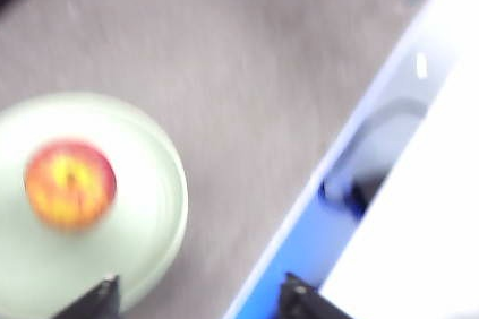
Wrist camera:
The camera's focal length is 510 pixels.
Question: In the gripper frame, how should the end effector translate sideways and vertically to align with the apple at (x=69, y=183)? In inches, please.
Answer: You'd move 3.8 inches to the left and 2.4 inches down.

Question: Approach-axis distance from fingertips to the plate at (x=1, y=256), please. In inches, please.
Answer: Close to 10.3 inches.

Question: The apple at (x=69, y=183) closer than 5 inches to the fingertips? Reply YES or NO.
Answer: NO

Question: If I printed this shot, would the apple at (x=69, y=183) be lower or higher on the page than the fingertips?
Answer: The apple at (x=69, y=183) is higher in the shot.

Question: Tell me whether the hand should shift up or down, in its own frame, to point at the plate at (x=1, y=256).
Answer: In the tool frame, the vertical direction toward the plate at (x=1, y=256) is down.

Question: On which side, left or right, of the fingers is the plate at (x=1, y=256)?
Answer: Confirmed: left.

